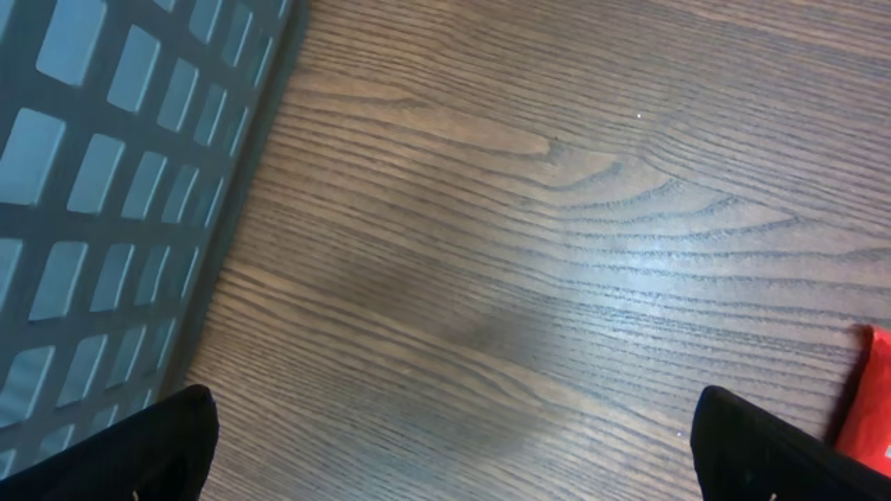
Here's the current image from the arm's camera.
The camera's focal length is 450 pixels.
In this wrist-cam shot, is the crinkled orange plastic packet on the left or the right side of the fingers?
With respect to the fingers, the crinkled orange plastic packet is located on the right.
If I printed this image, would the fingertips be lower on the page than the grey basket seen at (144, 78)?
Yes.
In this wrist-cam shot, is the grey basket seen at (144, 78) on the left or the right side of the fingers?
With respect to the fingers, the grey basket is located on the left.
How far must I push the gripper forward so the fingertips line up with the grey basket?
In the gripper's forward direction, the gap from the tips to the grey basket measures 9 cm.
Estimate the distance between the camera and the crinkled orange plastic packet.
The distance between the lens and the crinkled orange plastic packet is 21 cm.
